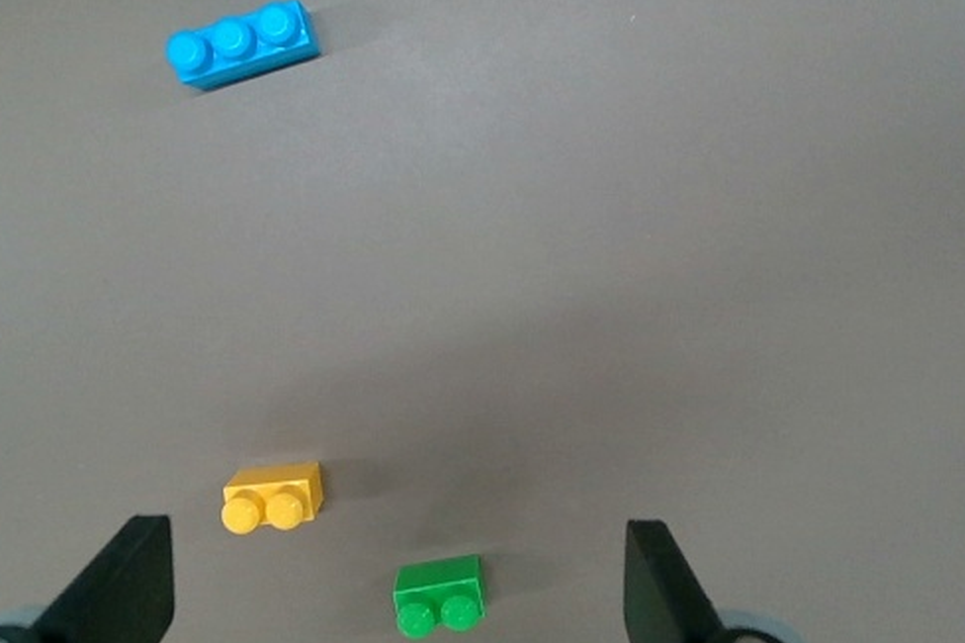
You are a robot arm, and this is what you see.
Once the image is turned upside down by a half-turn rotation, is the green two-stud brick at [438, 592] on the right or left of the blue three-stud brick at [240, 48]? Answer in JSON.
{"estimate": "left"}
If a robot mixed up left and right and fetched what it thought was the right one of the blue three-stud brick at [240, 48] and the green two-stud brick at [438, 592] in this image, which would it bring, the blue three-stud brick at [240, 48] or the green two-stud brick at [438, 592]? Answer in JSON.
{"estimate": "the blue three-stud brick"}
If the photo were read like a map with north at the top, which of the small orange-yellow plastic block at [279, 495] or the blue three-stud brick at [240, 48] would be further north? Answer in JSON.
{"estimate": "the blue three-stud brick"}
